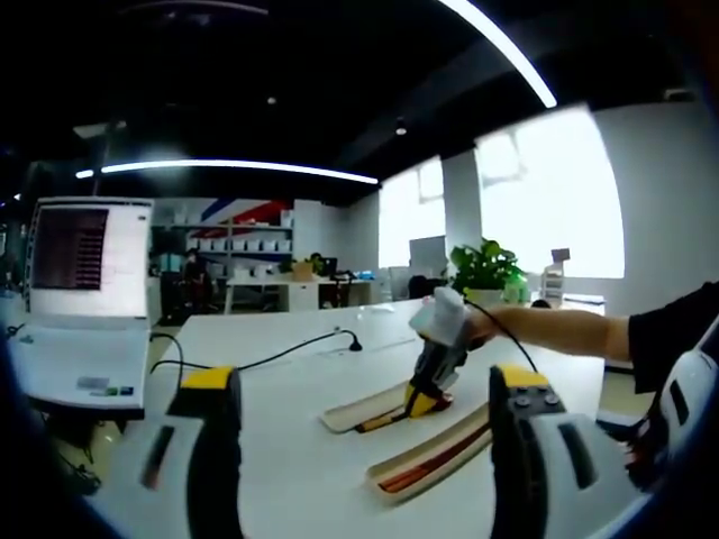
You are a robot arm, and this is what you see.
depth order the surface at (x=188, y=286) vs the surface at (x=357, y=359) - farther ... the surface at (x=188, y=286)
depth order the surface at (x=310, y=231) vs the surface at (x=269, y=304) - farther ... the surface at (x=310, y=231)
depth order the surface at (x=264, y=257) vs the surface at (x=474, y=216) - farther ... the surface at (x=264, y=257)
